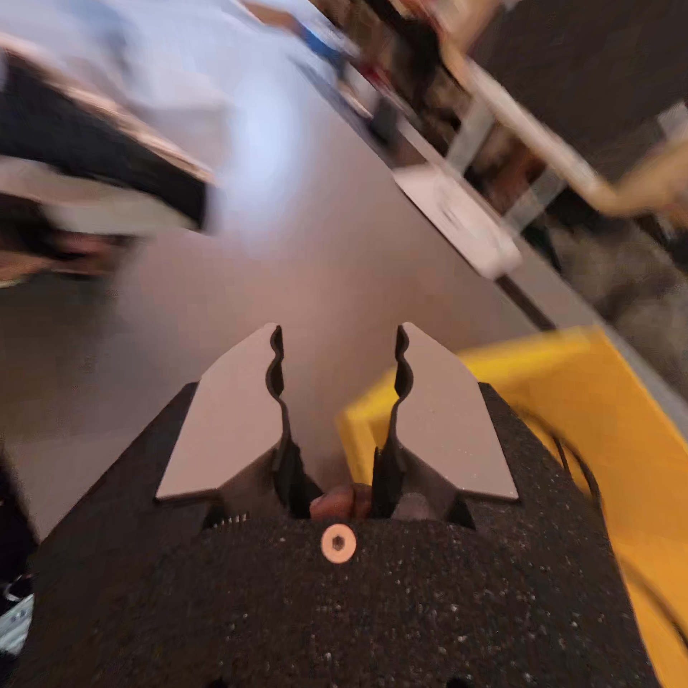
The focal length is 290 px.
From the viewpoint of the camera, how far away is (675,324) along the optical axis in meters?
2.513

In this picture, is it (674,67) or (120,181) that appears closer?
(120,181)

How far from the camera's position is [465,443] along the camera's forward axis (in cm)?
7.3

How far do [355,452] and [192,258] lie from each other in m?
0.242

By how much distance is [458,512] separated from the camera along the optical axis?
0.206ft

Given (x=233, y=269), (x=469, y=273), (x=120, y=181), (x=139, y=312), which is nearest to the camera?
(x=120, y=181)

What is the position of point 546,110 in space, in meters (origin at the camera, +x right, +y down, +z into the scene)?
(0.255, -0.292, 0.362)

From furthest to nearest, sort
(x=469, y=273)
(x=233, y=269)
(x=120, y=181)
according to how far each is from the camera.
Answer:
1. (x=469, y=273)
2. (x=233, y=269)
3. (x=120, y=181)

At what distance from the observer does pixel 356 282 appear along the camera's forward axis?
355 millimetres

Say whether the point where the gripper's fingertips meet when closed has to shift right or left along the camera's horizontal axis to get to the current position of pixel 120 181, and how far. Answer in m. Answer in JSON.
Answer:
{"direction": "left", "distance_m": 0.115}

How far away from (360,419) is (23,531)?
227 mm

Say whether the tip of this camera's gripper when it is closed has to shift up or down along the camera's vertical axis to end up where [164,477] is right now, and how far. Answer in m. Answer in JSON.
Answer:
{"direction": "down", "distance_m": 0.038}

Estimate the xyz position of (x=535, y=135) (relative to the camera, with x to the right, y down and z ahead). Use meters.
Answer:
(0.245, -0.267, 0.370)

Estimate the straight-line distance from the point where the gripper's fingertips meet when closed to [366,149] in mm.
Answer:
512

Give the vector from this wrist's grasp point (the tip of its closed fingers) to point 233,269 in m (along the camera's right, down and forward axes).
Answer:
(-0.113, -0.069, 0.154)

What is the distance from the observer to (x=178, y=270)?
27.7cm

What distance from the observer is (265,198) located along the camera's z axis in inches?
14.43

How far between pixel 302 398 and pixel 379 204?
1.127ft

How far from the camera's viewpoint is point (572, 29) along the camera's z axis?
13.00 inches

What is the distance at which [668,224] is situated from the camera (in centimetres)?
119.0

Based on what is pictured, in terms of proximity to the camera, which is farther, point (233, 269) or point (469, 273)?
point (469, 273)

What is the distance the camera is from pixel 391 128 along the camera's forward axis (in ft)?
1.769

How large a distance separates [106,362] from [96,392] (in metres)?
0.023

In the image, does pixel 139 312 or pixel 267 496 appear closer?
pixel 267 496

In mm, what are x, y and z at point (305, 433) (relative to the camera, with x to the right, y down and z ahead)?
(-33, 76, 247)

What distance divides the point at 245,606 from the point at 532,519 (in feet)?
0.179

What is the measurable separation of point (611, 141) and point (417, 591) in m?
0.506
